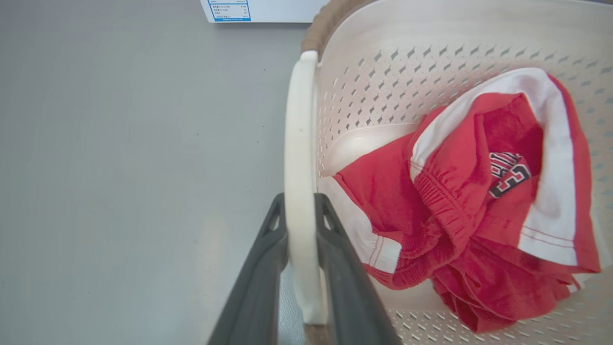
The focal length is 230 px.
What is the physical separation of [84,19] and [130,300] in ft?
1.84

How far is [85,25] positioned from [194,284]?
22.10 inches

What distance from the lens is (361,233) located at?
181 mm

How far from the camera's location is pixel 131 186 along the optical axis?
383mm

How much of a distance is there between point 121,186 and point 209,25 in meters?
0.35

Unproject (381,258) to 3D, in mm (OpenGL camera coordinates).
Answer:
(58, -58, -178)

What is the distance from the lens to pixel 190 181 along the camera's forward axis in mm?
392

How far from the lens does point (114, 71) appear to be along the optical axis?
42.5 cm

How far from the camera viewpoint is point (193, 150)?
15.86 inches

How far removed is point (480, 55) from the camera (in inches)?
7.51

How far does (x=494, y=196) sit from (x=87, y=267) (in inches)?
21.32

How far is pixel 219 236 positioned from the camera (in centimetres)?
37.9

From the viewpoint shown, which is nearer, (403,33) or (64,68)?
(403,33)

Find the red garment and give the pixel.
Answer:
(382,201)

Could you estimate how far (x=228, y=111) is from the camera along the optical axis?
1.385ft

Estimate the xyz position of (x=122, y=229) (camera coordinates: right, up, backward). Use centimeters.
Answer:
(-29.7, -7.6, -37.0)

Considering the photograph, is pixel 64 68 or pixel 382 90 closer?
pixel 382 90

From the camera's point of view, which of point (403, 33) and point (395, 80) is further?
point (395, 80)

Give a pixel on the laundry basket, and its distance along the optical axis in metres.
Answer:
(373, 81), 0.208 metres
